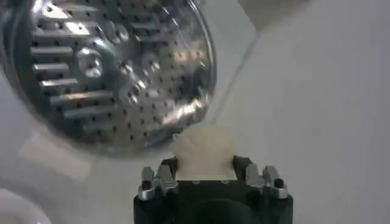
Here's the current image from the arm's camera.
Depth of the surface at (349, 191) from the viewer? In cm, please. Around 31.4 centimetres.
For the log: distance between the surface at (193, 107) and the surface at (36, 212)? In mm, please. Around 339 millimetres.
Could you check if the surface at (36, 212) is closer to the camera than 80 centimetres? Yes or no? Yes.
